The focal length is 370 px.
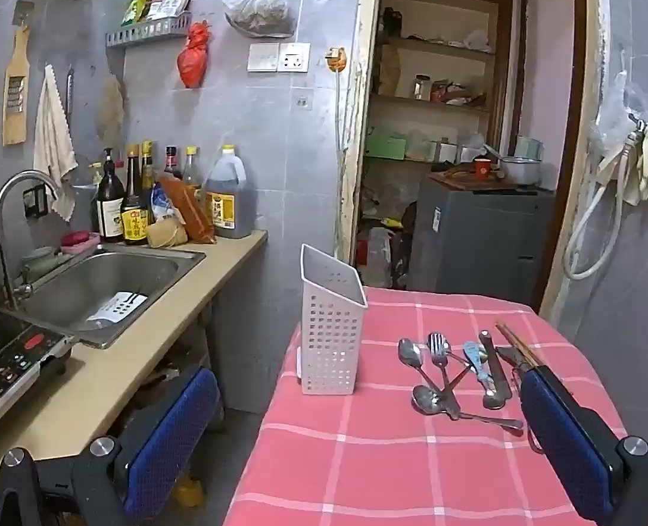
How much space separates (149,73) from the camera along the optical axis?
95.2 centimetres

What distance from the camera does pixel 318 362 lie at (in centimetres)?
44.2

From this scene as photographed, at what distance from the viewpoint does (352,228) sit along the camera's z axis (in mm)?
1063

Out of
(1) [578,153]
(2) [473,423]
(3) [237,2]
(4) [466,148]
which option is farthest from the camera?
(4) [466,148]

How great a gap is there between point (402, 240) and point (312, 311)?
5.562 feet

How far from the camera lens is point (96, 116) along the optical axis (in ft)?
2.932

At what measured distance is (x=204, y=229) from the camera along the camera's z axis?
0.929 m

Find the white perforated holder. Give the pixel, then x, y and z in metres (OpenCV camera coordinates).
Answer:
[332,325], at (0.009, 0.072, 0.420)

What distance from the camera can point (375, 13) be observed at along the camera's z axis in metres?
0.842

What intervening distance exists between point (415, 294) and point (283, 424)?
417 mm

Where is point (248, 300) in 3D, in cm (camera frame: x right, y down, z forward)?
(-24.7, 12.0, 117.2)

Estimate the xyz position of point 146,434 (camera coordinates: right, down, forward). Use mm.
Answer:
(-45, 41, 76)

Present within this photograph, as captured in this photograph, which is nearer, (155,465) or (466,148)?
(155,465)

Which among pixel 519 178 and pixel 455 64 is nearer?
pixel 519 178

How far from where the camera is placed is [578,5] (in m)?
0.760

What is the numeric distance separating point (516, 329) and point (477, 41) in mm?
2018

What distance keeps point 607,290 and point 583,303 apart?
126 mm

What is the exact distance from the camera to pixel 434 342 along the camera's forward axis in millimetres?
562
